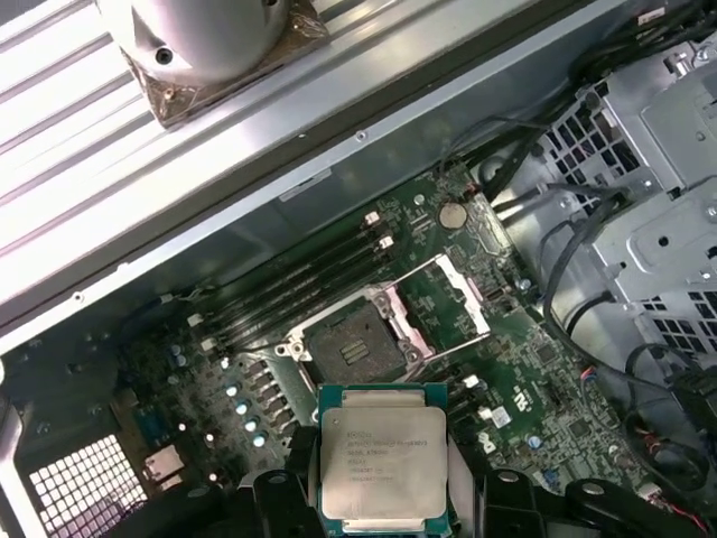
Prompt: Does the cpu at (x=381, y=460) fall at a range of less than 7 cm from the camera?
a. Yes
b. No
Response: b

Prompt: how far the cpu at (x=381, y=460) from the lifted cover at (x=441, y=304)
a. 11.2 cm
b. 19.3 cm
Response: b

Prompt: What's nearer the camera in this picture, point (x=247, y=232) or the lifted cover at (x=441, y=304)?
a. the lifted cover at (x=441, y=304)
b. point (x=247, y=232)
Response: b

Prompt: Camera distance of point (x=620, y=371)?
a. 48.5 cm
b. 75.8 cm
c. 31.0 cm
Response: c

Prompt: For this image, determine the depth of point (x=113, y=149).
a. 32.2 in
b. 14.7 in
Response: b

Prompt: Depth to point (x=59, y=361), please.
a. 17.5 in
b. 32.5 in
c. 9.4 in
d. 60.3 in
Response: c

